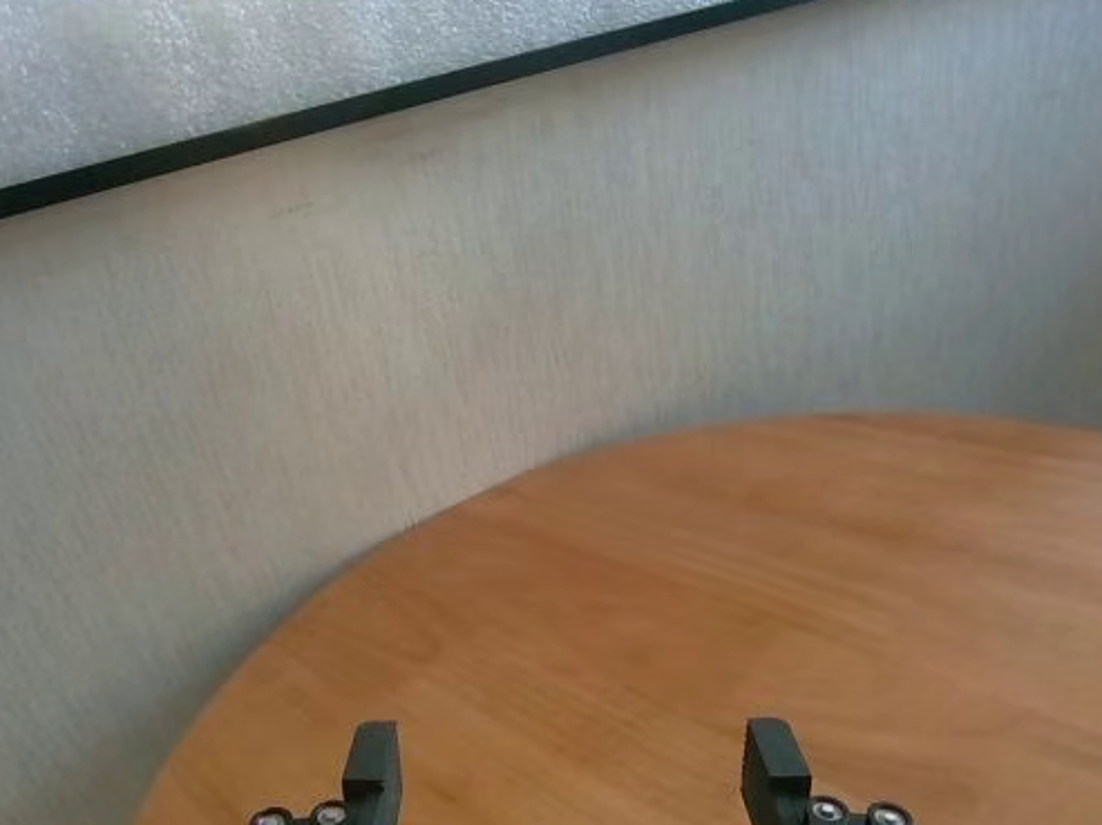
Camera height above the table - 28.0cm
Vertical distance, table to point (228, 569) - 2.5cm
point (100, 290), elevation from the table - 19.5cm
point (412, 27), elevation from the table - 27.3cm
